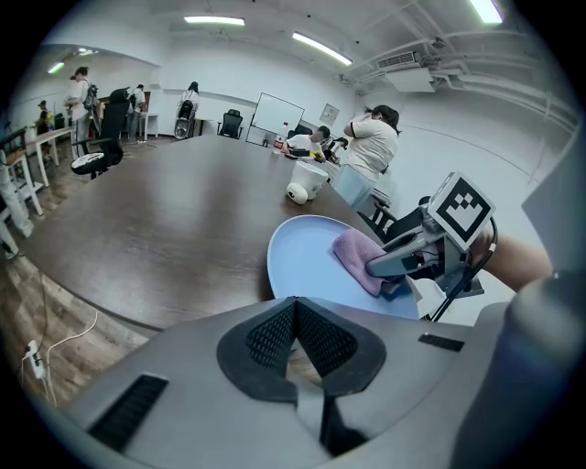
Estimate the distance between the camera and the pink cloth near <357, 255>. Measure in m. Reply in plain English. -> Its depth is about 0.210 meters.
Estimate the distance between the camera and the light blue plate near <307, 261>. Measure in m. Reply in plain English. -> Its depth is about 0.195 meters.
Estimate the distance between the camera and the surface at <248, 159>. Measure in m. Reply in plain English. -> Its depth is about 0.540 meters.
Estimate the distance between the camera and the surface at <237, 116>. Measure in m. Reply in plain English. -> Its depth is about 2.920 meters.
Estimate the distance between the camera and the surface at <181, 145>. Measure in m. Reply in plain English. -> Its depth is about 0.448 meters.
